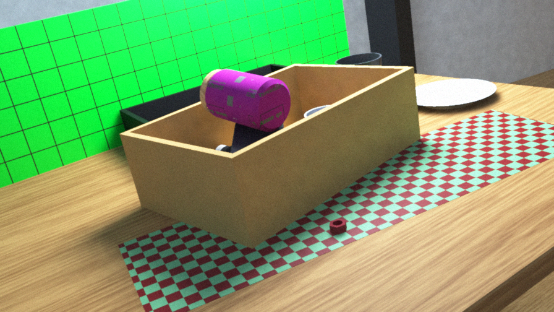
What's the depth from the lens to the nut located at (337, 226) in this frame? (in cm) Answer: ~66.3 cm
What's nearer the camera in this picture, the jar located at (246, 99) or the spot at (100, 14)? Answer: the jar located at (246, 99)
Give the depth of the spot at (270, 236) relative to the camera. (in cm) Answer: ~69.1 cm
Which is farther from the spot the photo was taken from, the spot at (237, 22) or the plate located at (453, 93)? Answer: the spot at (237, 22)
